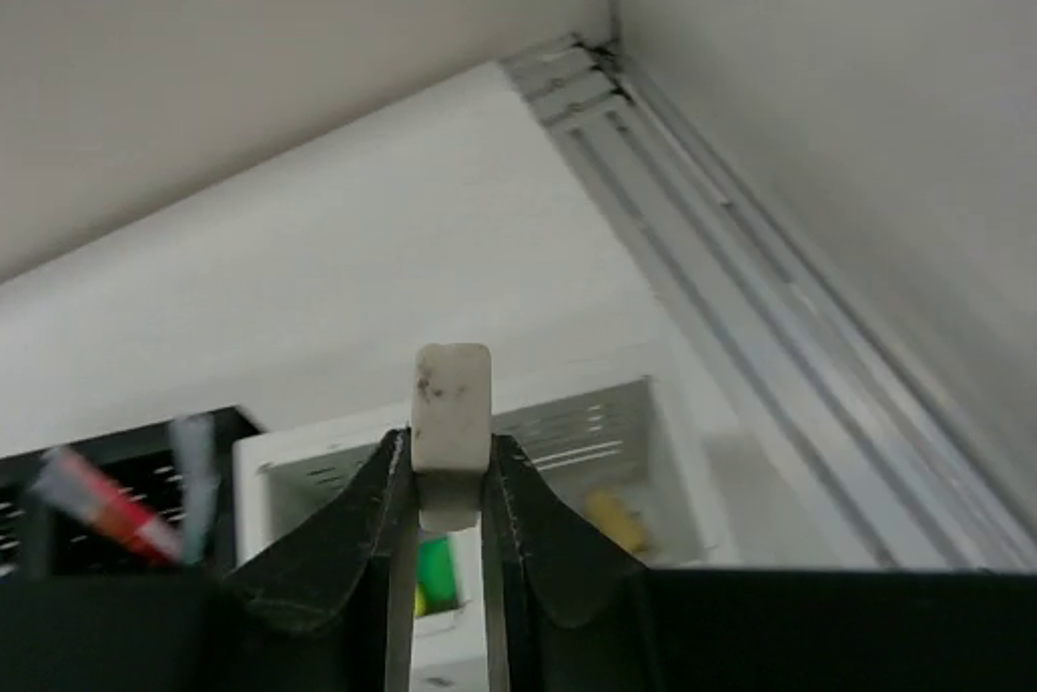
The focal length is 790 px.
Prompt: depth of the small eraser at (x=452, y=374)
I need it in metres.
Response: ~0.130 metres.

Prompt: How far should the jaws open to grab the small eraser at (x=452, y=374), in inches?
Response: ~0.5 inches.

